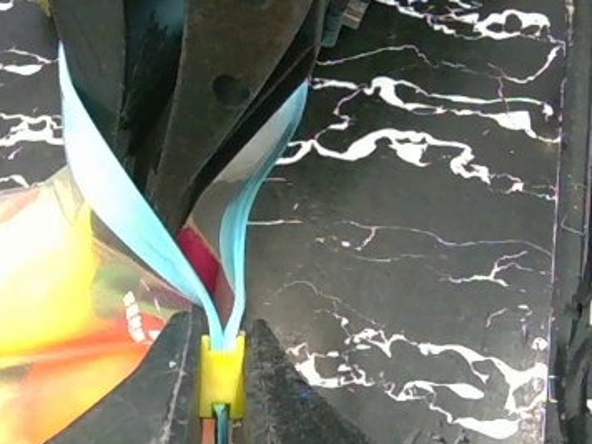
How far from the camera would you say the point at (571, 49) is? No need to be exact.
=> 445 millimetres
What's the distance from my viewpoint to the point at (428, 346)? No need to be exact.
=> 350 millimetres
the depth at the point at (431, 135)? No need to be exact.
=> 417 millimetres
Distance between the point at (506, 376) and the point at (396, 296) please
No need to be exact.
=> 63 millimetres
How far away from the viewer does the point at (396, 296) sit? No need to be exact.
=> 365 millimetres
